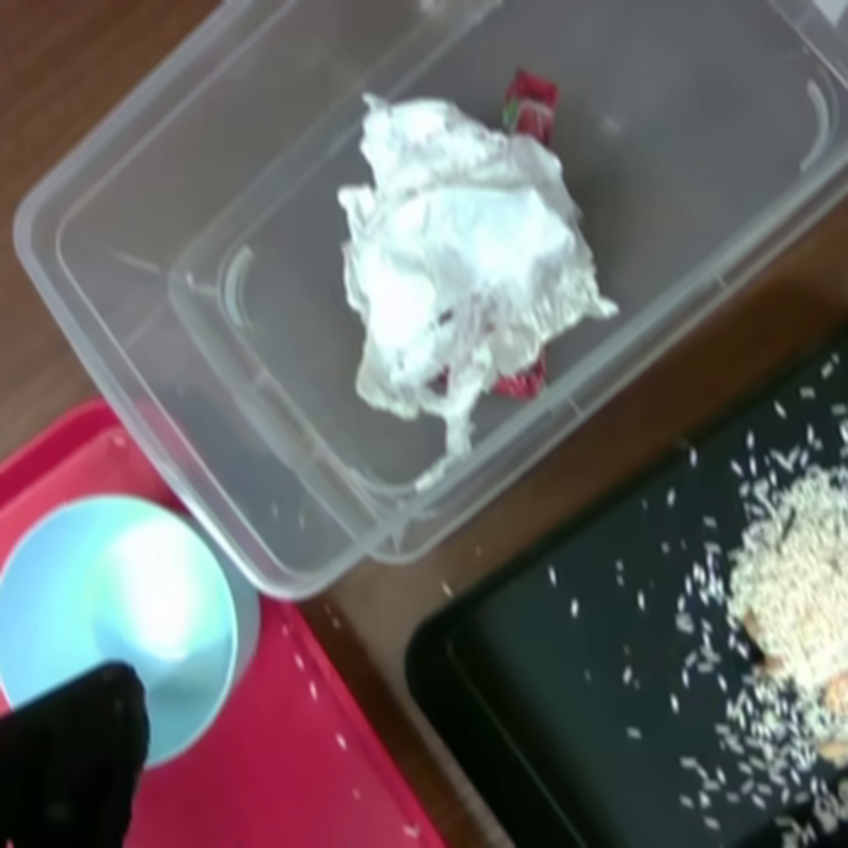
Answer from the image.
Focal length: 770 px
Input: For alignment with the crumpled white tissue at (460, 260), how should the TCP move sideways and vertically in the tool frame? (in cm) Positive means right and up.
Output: [-2.2, 0.1]
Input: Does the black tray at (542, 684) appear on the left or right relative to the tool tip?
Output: right
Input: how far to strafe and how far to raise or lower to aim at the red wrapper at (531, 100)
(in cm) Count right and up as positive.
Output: [0.6, 6.1]
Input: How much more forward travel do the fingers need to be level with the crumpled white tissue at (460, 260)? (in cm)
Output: 24.0
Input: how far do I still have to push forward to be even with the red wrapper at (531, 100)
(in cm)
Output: 27.7
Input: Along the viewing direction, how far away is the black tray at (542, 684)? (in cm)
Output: 34.9
